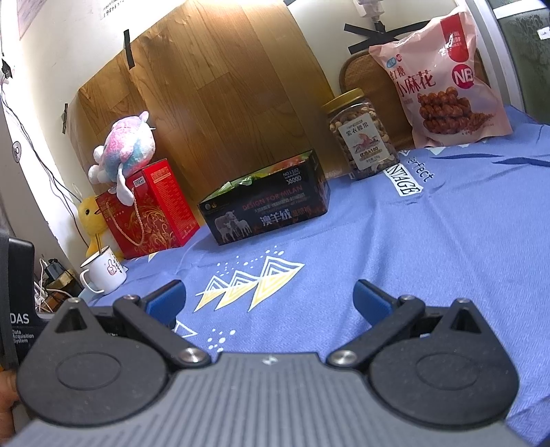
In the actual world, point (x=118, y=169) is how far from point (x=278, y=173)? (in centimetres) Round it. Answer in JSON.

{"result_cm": 36}

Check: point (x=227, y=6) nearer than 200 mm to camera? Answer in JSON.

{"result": false}

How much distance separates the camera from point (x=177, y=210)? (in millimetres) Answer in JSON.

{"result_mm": 562}

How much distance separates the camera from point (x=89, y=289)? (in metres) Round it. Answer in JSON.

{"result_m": 0.43}

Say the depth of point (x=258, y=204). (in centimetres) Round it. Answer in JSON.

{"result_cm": 39}

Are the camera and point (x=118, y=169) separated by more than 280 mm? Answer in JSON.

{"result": true}

